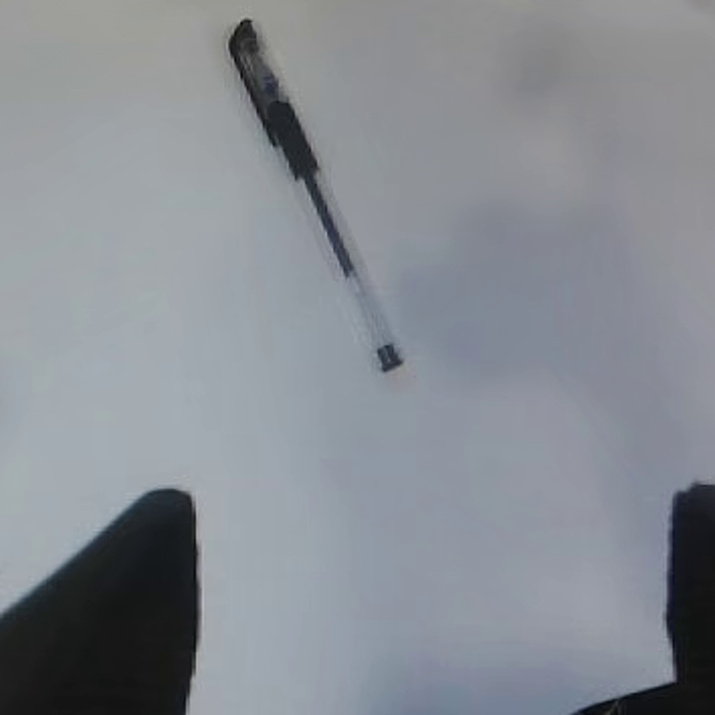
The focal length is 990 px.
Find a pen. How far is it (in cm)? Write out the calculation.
Position in the image: (269, 101)
Edges: (237, 30), (397, 366)
Span in pixels = sqrt((397 - 237)**2 + (366 - 30)**2) = 372 px
Actual span ~ 14.8 cm
Distance from the camera = focal length * actual span / span in pixels = 990 * 14.8 / 372 = 39.4 cm
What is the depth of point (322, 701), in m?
0.343
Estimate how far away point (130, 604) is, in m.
0.095
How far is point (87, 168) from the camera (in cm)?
37.7
